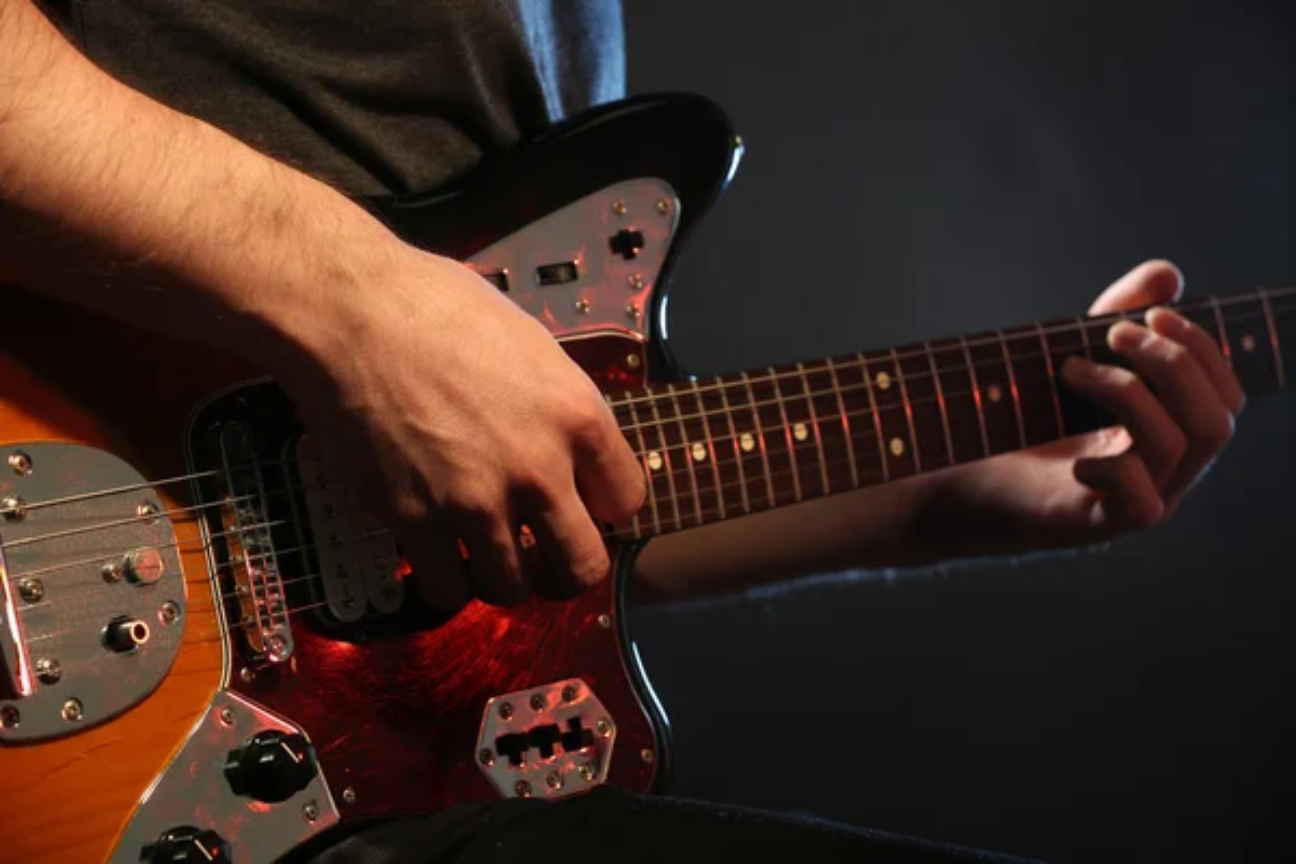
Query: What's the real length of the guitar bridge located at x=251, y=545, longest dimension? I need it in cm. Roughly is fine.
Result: 8 cm
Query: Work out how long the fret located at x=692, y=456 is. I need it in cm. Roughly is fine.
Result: 5 cm
